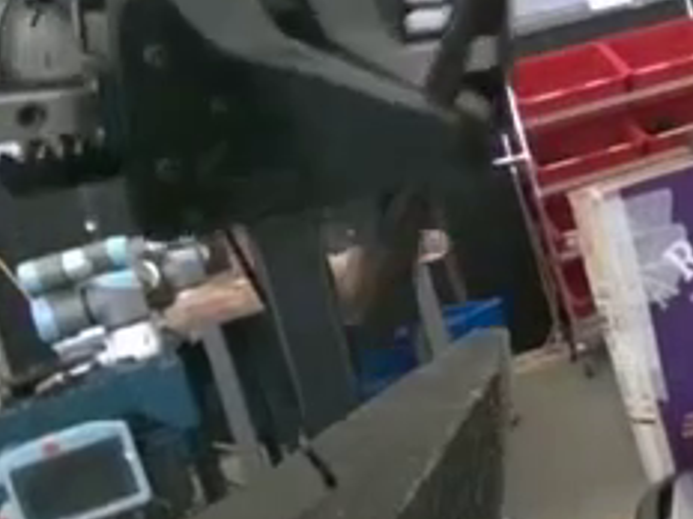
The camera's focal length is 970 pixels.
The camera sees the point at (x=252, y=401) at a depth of 283 centimetres.
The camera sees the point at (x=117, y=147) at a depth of 23 centimetres.
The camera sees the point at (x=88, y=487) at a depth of 261 centimetres.
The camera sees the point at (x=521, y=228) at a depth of 430 centimetres.
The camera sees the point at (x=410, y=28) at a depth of 28 centimetres.
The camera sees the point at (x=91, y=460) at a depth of 261 centimetres.
